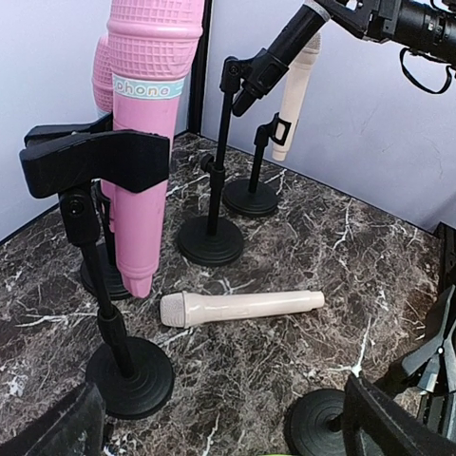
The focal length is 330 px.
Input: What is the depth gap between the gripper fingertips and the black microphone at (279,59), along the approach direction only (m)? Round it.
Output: About 0.33 m, forward only.
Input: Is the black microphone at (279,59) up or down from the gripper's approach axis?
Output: For pointing at the black microphone at (279,59), the required vertical shift in the gripper frame is up.
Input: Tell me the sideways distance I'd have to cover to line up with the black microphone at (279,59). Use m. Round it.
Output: Roughly 0.07 m right for the black microphone at (279,59).
